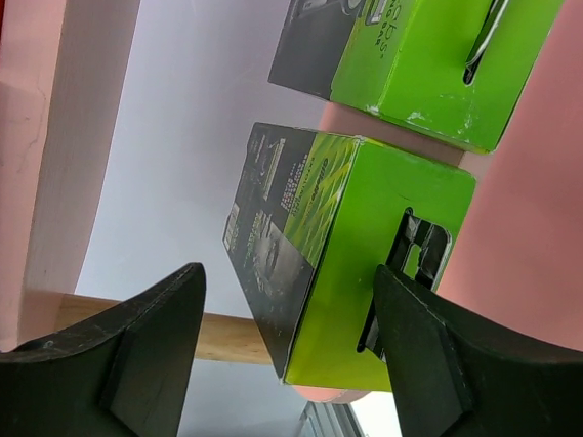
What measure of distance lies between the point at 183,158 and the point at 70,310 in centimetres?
23.4

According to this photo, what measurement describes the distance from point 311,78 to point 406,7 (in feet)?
0.254

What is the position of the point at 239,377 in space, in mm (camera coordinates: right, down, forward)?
(-76, 230, 585)

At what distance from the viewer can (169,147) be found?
1.401ft

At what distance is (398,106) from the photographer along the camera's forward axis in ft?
0.436

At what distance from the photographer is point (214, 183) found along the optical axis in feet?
1.493

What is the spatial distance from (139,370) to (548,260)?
0.306m

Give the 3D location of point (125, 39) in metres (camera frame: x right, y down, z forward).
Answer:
(-0.102, -0.111, 0.246)

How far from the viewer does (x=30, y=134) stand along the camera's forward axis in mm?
125

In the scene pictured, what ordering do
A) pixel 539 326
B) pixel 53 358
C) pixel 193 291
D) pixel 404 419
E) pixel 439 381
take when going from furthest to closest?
pixel 539 326, pixel 193 291, pixel 404 419, pixel 439 381, pixel 53 358

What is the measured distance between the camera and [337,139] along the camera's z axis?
15.7 centimetres

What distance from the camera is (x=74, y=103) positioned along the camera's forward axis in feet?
0.506

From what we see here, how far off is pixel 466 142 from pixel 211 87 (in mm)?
325

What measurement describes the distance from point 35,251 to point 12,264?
0.010m

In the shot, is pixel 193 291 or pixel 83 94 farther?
pixel 83 94

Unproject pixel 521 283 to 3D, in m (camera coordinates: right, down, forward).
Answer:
(0.179, 0.051, 0.314)

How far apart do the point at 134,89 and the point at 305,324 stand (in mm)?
338

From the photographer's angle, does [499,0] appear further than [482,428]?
Yes

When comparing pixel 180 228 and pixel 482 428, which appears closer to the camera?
pixel 482 428

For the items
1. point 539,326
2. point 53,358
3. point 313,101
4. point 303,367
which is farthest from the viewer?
point 313,101

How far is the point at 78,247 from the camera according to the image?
253mm

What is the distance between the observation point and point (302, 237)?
0.167m

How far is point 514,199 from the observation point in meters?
0.337
